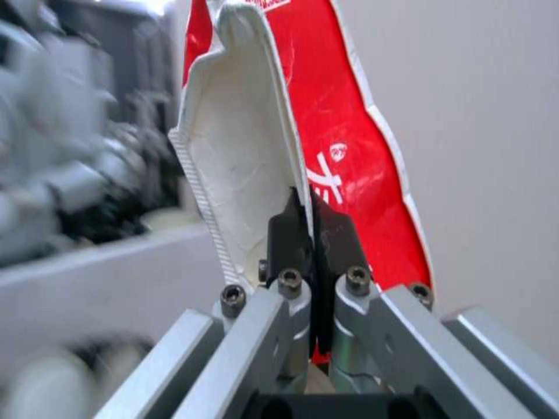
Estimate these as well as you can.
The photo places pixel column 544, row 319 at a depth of 18.6 in.
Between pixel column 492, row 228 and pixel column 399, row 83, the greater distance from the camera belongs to pixel column 399, row 83.
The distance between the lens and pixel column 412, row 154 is 24.1 in.
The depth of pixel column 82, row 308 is 23.6 in.
